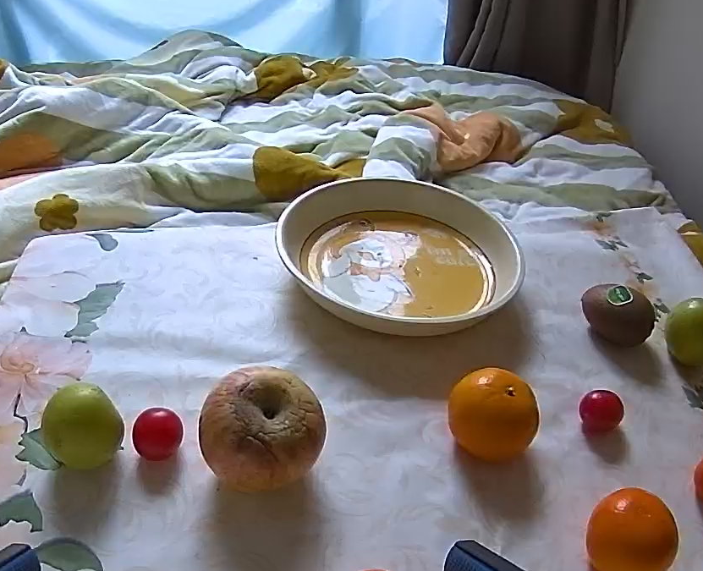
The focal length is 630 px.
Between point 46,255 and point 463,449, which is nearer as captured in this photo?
point 463,449

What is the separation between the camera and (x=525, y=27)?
1.492 m

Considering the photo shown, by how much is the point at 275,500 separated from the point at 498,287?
24.8cm

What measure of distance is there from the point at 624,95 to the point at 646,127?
0.422ft

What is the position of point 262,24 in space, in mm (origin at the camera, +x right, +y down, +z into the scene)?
(-207, -702, 1569)

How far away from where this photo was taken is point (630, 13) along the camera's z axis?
1346 mm

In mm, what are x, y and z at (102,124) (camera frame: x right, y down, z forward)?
(-407, -288, 994)

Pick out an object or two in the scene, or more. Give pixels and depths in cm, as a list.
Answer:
- green apple (81, 426): 32.1 cm
- kiwi (617, 314): 45.5 cm
- green fruit (695, 332): 44.7 cm
- red cherry tomato (156, 431): 34.5 cm
- empty cream bowl (400, 266): 51.2 cm
- wrinkled apple (262, 429): 31.4 cm

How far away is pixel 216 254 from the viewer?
0.517m

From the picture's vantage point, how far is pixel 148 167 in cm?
89.6

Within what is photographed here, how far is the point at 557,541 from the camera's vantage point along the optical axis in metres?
0.334

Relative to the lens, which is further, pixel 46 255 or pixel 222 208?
pixel 222 208

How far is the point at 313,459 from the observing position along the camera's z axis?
32.9cm

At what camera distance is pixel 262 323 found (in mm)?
453

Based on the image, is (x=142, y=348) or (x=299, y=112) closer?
(x=142, y=348)

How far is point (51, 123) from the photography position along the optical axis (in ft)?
3.084

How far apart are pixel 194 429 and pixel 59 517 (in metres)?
0.100

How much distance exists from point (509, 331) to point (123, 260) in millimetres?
316
